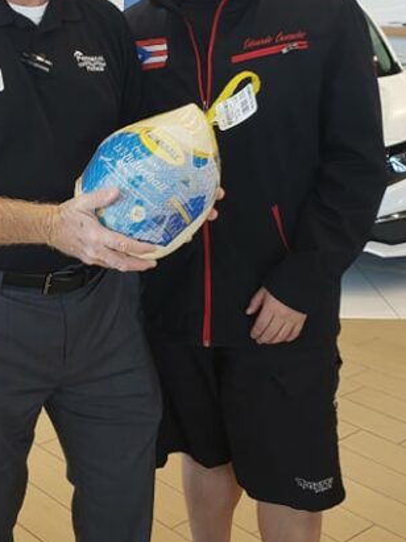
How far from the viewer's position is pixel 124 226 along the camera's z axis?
1.26 meters

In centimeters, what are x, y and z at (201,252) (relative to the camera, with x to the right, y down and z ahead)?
(0, -3, 168)

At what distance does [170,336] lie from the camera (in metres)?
1.75

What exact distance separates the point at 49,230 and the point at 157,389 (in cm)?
49

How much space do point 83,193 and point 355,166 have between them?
1.86 feet

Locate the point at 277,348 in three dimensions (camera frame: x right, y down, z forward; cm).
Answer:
(13, 14, 171)

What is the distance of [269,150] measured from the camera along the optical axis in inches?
64.2

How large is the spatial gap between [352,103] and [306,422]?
590mm

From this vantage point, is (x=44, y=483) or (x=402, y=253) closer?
(x=44, y=483)

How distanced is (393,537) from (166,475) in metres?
0.68

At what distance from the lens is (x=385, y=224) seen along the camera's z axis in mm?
4094

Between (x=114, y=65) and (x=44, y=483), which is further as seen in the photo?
(x=44, y=483)

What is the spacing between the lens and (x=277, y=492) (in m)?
1.76

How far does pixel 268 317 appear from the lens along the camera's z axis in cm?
165

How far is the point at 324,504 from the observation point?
178 centimetres

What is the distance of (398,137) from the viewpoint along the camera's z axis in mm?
4046

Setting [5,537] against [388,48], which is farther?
[388,48]

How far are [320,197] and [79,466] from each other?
0.65 m

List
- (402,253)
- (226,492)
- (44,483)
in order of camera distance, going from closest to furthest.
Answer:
(226,492) → (44,483) → (402,253)

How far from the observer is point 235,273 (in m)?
1.69

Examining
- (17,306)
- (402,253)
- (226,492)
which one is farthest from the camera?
(402,253)

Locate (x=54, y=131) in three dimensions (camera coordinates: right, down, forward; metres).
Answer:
(-0.24, -0.22, 1.45)

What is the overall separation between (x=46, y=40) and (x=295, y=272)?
0.59 metres
